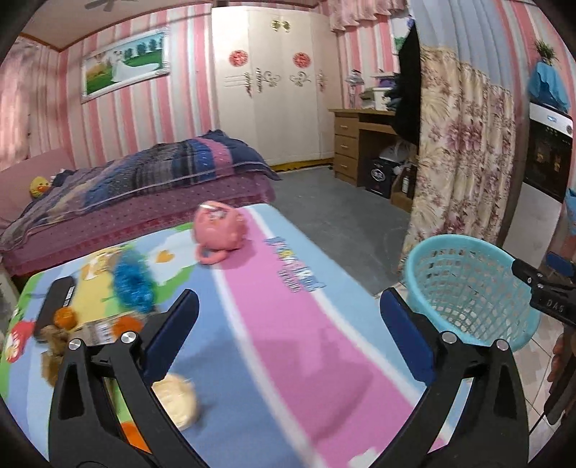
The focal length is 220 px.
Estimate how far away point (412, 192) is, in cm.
148.0
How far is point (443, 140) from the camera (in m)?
0.542
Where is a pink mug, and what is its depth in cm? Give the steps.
Pixel: (220, 228)
Endpoints: (217, 201), (223, 259)
Size in the image = sqrt((223 - 217)^2 + (259 - 201)^2) = 58 px
True size: about 9.2 cm
Depth = focal length * true size / size in the image = 220 * 9.2 / 58 = 34.9 cm
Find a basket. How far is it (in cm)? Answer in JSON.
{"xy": [460, 282], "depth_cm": 33.5}
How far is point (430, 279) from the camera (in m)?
0.347
